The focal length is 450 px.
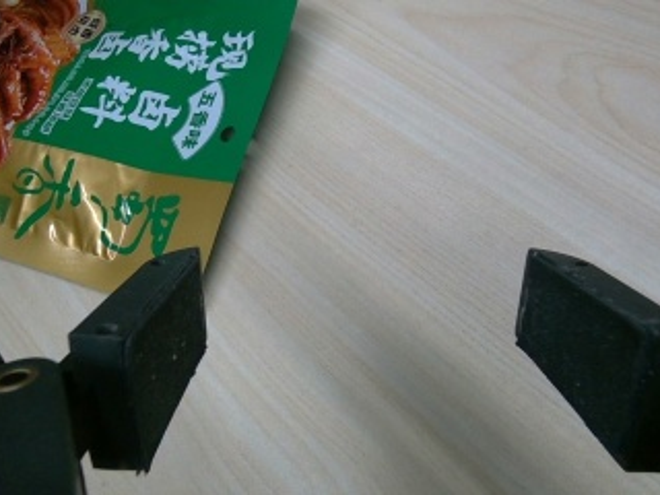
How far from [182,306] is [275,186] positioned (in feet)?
0.378

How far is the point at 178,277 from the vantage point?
84 millimetres

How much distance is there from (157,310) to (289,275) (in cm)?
10.5

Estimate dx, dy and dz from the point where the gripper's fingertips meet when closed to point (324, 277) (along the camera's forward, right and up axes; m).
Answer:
(0.062, -0.009, -0.003)

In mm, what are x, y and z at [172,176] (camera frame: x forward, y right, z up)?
(199, -71, 32)

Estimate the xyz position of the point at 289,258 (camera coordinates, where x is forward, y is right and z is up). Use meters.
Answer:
(0.181, -0.016, -0.005)

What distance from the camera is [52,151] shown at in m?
0.216

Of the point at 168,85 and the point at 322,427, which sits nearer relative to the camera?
the point at 322,427

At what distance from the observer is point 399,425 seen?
0.151m

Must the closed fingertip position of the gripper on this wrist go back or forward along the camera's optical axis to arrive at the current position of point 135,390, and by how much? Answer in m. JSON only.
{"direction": "back", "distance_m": 0.046}

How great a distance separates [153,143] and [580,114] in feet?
0.603

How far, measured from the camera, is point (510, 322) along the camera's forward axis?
155 mm

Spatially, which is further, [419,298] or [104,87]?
[104,87]

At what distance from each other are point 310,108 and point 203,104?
0.165 feet

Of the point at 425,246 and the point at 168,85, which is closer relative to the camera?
the point at 425,246

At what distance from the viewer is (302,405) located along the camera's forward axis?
16.0 cm

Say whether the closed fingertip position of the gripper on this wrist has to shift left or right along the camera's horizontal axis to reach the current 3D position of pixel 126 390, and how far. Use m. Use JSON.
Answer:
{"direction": "left", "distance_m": 0.037}

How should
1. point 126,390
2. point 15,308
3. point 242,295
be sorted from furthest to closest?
1. point 15,308
2. point 242,295
3. point 126,390

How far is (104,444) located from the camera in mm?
67

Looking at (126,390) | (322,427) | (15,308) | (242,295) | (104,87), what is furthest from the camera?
(104,87)

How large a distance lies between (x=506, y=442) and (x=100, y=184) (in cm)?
19.8

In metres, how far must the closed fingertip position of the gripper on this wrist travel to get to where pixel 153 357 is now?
0.055

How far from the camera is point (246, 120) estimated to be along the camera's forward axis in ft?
0.636

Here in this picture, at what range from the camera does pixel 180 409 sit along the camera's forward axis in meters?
0.169

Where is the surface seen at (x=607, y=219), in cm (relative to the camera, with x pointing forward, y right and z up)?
(16.0, 9.9, 1.0)

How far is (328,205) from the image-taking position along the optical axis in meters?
0.185

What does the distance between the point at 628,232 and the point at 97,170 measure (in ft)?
0.729
